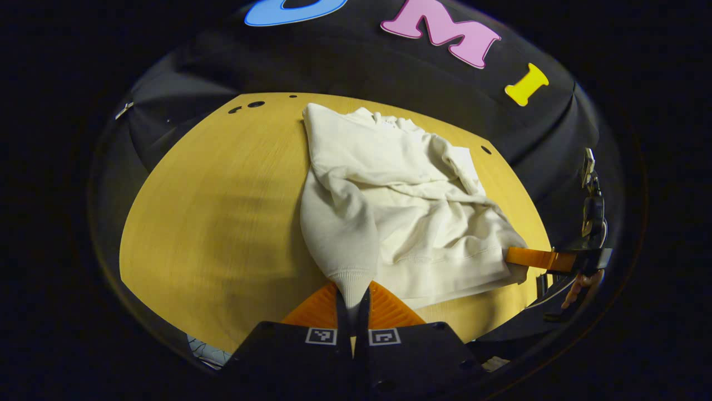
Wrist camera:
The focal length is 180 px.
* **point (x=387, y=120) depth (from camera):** 39.4 cm.
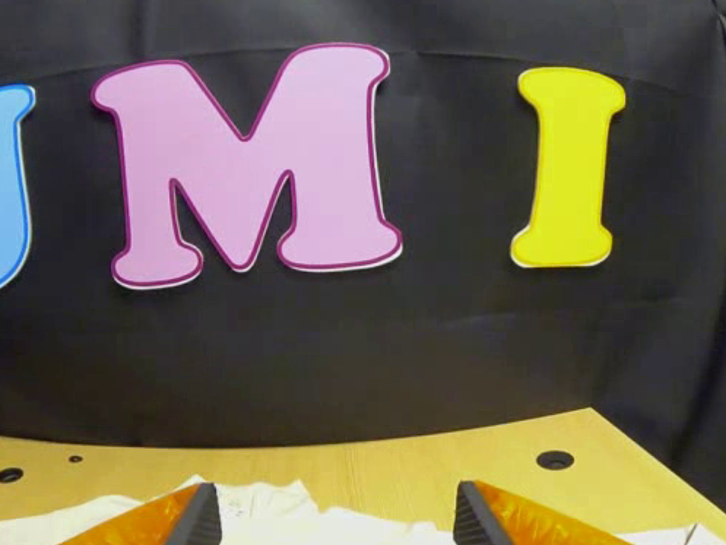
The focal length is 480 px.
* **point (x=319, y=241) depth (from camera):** 57.7 cm.
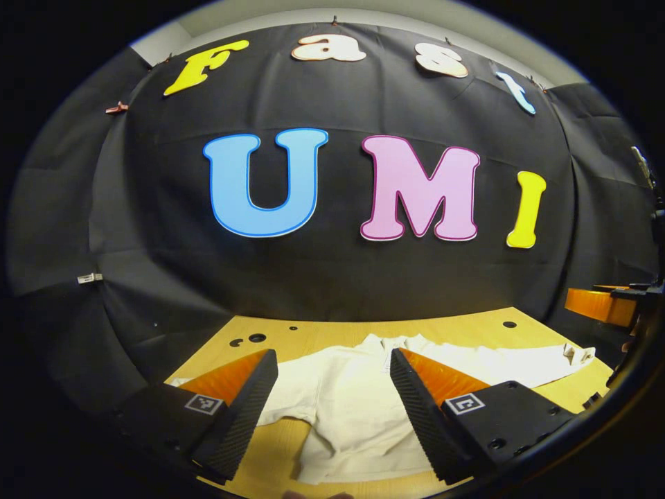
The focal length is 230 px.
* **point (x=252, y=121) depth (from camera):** 48.7 cm.
